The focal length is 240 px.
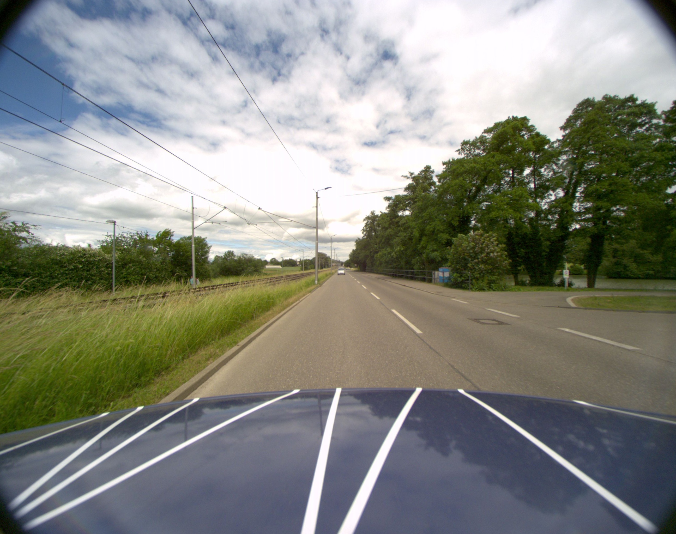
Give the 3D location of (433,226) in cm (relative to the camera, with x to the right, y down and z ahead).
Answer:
(871, -401, 2198)

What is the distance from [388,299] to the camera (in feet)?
39.1

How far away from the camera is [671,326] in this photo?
6.89 metres

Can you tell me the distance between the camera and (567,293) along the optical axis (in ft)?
47.2

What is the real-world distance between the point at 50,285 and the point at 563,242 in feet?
143

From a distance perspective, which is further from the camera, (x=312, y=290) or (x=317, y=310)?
(x=312, y=290)

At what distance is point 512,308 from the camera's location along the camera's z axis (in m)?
10.1

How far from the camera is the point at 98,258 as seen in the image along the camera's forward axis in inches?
786

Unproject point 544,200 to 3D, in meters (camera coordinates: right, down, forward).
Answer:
(23.88, -7.98, 27.64)

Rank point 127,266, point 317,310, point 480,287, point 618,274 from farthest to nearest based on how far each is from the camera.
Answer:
point 618,274 → point 127,266 → point 480,287 → point 317,310

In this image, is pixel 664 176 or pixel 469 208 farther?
pixel 664 176

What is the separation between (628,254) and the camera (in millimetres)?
64803

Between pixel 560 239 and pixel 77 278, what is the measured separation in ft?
133

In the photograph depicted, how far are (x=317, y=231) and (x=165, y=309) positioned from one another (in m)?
17.4

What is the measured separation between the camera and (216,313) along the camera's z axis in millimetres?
5294

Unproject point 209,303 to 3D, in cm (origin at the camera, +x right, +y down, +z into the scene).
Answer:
(-331, 85, 605)

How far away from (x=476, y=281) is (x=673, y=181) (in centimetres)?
2360

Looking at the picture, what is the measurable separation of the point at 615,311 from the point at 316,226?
18.9 m

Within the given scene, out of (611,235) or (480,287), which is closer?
(480,287)

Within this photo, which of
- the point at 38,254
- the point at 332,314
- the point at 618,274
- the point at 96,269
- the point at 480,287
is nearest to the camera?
the point at 332,314

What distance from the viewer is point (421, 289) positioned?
56.7 feet

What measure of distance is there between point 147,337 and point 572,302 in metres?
15.4

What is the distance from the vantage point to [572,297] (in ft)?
39.9
